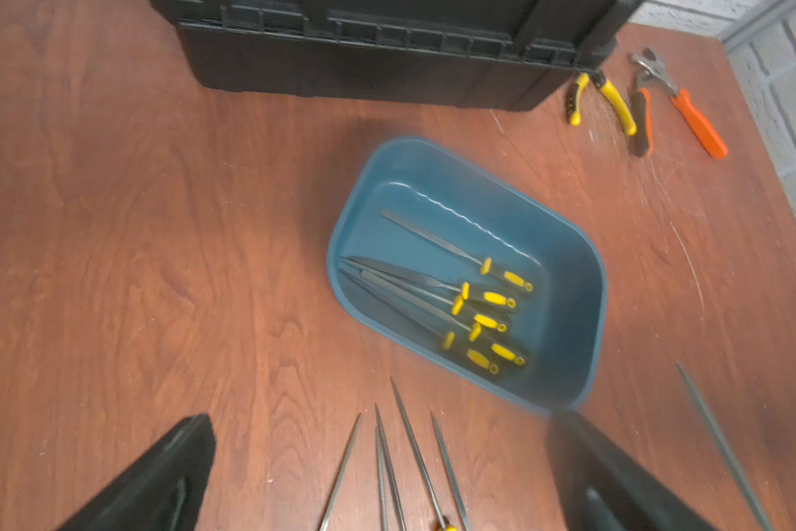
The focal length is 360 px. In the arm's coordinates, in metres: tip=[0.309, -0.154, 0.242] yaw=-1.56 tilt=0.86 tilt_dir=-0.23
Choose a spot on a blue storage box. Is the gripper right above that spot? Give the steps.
Blue storage box: pixel (414, 179)
Where the gripper would land: (313, 380)
Gap right in the image ≈ 0.090 m
Gap up in the image ≈ 0.176 m
Image right, in the arm's axes = (cos(yaw), sin(yaw)) = (cos(-1.56), sin(-1.56)) = (0.011, -1.000)
Image up, in the arm's axes = (-sin(yaw), cos(yaw)) = (1.000, 0.011)
Move = gap right * image right + gap up * image up = 0.090 * (0.011, -1.000) + 0.176 * (1.000, 0.011) = (0.177, -0.088) m
Goal = tip + move = (0.309, -0.154) + (0.177, -0.088) = (0.486, -0.242) m
Length of the move = sqrt(0.177^2 + (-0.088)^2) = 0.198 m
Lined up (within 0.02 m)? 0.198 >= 0.02, so no
